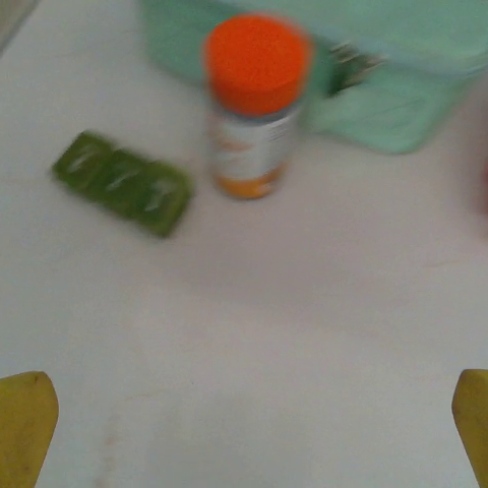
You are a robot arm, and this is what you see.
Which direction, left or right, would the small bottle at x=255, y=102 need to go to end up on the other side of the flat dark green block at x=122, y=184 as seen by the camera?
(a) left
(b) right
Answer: a
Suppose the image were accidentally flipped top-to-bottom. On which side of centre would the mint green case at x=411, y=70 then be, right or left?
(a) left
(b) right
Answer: b
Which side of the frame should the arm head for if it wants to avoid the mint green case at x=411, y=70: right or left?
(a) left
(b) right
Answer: a
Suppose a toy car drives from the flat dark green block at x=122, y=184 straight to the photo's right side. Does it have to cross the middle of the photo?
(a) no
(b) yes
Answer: b
